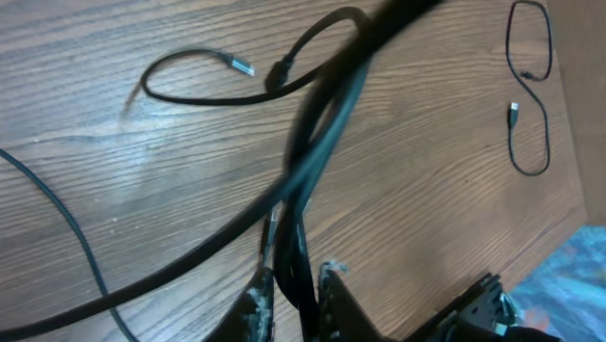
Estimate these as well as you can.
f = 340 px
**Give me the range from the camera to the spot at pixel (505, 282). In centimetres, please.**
60.3 cm

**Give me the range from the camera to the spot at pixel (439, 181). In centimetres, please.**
51.9 cm

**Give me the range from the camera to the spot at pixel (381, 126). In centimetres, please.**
46.1 cm

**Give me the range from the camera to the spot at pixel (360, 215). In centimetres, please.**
43.8 cm

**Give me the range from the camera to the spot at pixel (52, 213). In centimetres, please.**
27.3 cm

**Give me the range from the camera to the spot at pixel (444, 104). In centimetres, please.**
53.2 cm

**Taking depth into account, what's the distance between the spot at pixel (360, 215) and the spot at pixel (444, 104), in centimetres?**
24.0 cm

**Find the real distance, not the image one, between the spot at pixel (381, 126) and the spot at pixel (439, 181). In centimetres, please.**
14.1 cm

